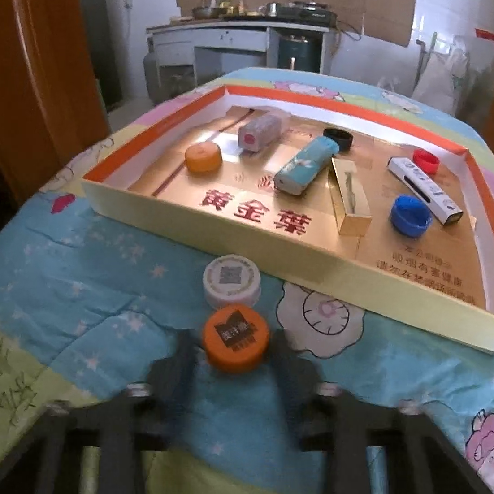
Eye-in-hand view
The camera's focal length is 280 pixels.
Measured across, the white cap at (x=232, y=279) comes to 29 millimeters.
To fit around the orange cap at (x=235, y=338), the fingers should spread 29 millimeters.
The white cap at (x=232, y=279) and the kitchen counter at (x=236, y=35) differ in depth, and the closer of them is the white cap.
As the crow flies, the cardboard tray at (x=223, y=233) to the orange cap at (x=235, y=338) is 54 millimeters.
